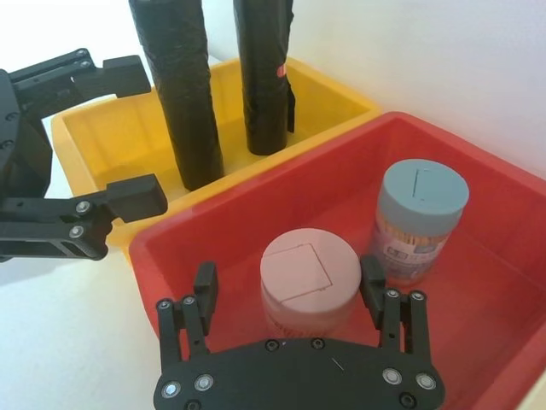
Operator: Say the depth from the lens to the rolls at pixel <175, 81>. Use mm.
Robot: 230
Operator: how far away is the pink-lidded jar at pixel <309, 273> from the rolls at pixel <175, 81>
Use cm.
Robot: 16.0
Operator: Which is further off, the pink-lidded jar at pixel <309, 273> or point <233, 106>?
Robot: point <233, 106>
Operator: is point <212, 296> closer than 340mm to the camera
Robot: Yes
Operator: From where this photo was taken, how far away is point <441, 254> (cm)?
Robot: 25.9
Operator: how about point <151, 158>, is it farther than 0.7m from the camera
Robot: No
